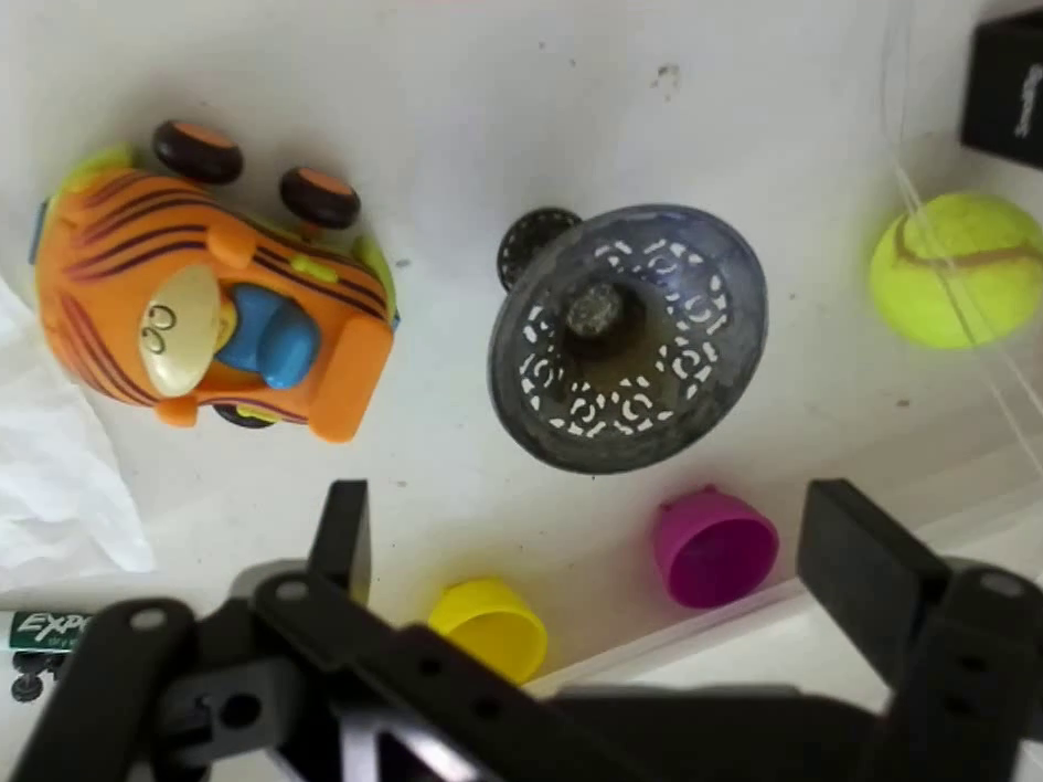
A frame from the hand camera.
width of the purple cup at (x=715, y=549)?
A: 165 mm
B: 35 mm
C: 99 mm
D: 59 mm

D: 59 mm

